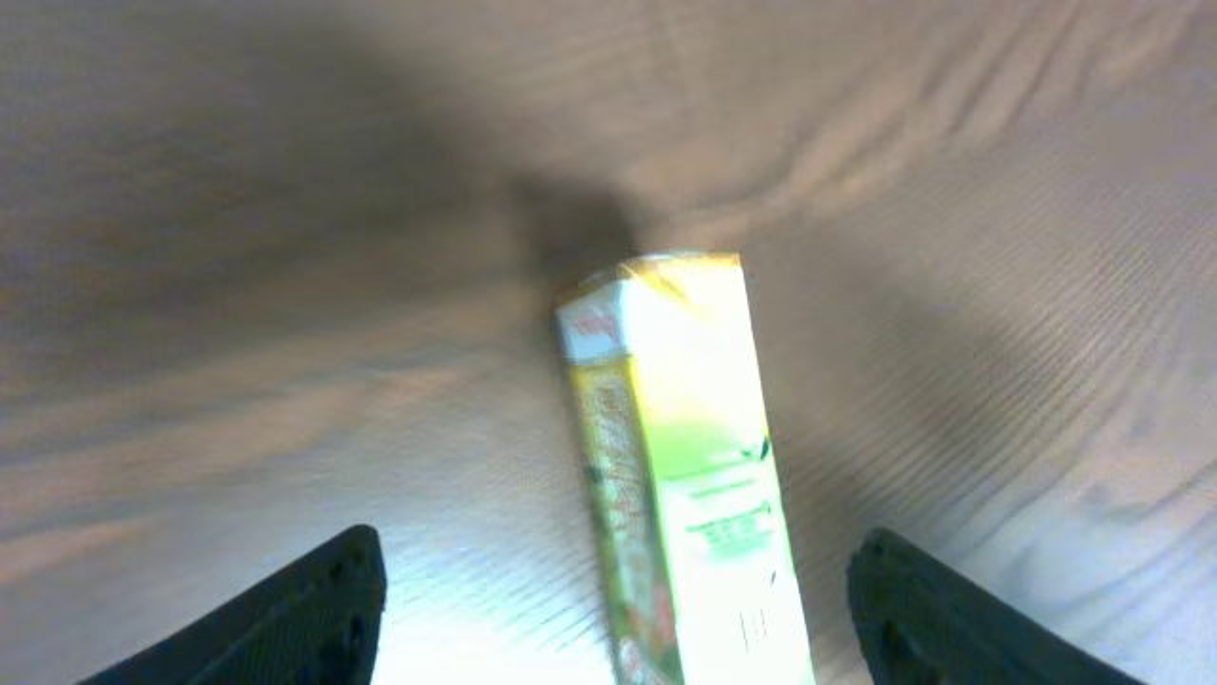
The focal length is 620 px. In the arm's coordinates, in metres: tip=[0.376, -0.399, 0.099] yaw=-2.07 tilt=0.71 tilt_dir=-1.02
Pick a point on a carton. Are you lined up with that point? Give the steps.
Carton: pixel (653, 320)
Where the gripper would land if lowered straight down: (475, 497)
Offset right in the picture ≈ 0.032 m
Offset up in the picture ≈ 0.048 m
Picture right, in the arm's axes = (cos(yaw), sin(yaw)) = (cos(-2.07), sin(-2.07)) = (-0.479, -0.878)
Picture up, in the arm's axes = (-sin(yaw), cos(yaw)) = (0.878, -0.479)
Move = offset right · picture right + offset up · picture up = 0.032 · (-0.479, -0.878) + 0.048 · (0.878, -0.479) = (0.027, -0.051) m
Target = tip + move = (0.376, -0.399) + (0.027, -0.051) = (0.403, -0.450) m
Distance to move = √(0.027² + (-0.051)²) = 0.058 m
Lined up (within 0.02 m)? 0.058 ≥ 0.02, so no
